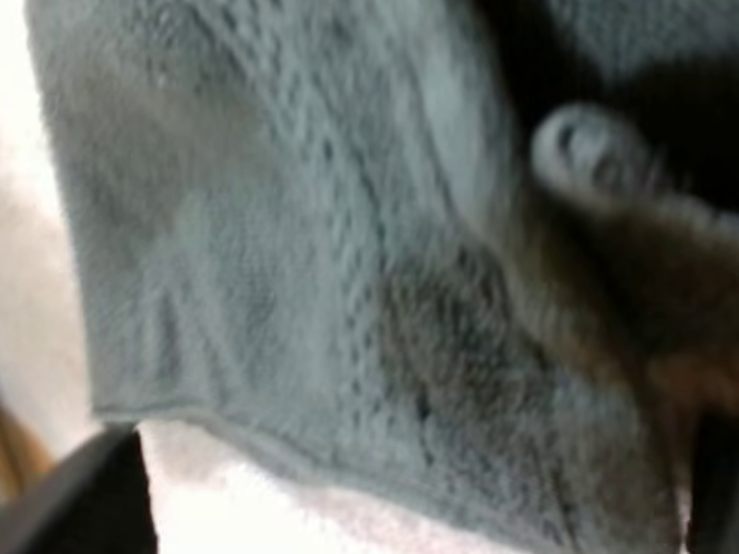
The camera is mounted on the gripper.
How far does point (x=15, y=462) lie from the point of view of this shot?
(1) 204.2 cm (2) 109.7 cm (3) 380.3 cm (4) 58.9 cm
(4)
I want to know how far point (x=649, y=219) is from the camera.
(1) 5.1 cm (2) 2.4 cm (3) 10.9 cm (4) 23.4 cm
(3)
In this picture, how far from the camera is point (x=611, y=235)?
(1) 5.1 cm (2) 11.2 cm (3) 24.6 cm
(2)
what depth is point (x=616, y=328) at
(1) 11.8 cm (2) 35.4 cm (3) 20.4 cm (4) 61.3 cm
(1)
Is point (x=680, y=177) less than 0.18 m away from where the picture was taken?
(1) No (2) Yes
(2)
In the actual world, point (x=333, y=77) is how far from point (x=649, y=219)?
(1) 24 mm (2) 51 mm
(2)
